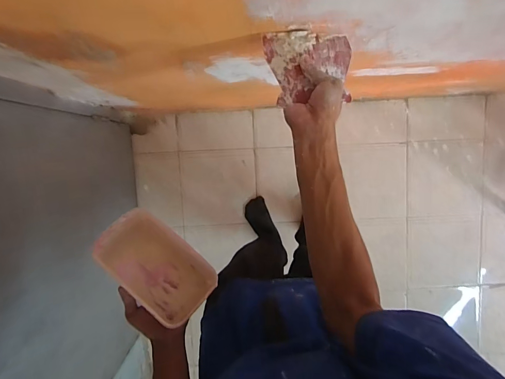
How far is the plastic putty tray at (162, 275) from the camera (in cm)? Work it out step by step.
Opposite edges: (110, 226), (199, 306)
True size ~ 19.8 cm
Size in the image = sqrt((199 - 110)**2 + (306 - 226)**2) = 120 px
Focal length ~ 340 px
Depth = focal length * true size / size in the image = 340 * 19.8 / 120 = 56.1 cm
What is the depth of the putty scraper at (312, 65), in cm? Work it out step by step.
Opposite edges: (263, 52), (351, 52)
True size ~ 12.1 cm
Size in the image = 351 - 263 = 88 px
Depth = focal length * true size / size in the image = 340 * 12.1 / 88 = 46.8 cm
